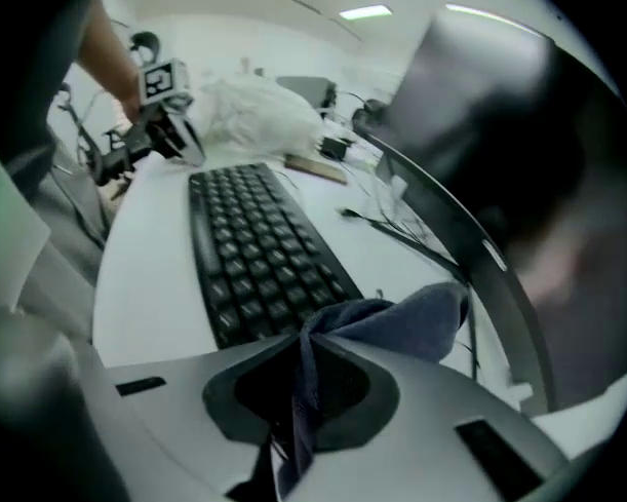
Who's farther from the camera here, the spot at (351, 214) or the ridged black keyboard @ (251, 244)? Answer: The spot at (351, 214) is further.
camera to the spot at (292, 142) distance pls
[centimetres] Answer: 31.7 centimetres from the camera.
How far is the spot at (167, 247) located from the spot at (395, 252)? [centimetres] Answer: It comes to 31.4 centimetres.
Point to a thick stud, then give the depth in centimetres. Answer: I can't tell, because I don't see any thick stud.
